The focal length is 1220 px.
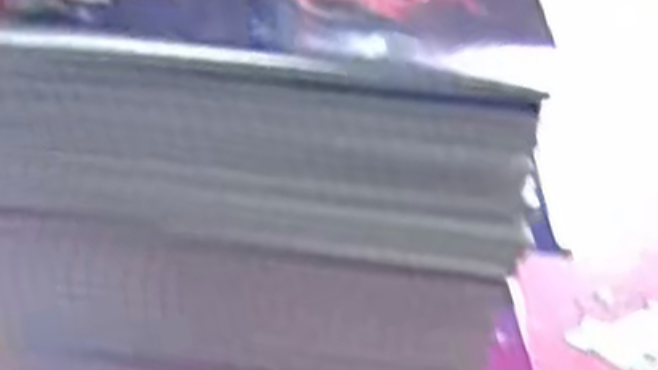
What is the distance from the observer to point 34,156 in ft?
1.262

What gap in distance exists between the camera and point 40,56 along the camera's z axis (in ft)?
1.206

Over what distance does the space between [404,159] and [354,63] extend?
0.112 feet

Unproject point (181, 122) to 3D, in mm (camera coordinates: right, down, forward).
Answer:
(-46, -19, 380)

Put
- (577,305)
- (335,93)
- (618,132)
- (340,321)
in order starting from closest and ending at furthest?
(335,93), (340,321), (577,305), (618,132)

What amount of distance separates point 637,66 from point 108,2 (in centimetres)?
163.0

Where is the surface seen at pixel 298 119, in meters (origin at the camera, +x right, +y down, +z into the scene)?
(-0.009, -0.020, 0.381)

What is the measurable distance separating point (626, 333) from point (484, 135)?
1.092ft

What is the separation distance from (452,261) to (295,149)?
0.215 feet

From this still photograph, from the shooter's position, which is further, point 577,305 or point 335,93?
point 577,305

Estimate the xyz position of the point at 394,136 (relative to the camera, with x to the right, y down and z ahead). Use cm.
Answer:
(2.0, -1.5, 38.4)

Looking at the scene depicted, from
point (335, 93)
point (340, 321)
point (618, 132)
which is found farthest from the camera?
point (618, 132)

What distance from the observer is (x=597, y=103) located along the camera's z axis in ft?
6.471

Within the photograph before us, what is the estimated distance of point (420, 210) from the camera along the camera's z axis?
39.5 cm

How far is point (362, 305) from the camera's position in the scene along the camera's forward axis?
430mm

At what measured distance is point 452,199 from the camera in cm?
39.3

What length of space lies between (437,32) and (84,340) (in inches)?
6.57

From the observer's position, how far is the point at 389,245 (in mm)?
402

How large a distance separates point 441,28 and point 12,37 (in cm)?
14.2

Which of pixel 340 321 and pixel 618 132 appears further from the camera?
pixel 618 132

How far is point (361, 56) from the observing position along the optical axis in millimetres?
383

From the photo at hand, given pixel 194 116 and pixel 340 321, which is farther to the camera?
pixel 340 321

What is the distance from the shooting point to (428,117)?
0.383 meters
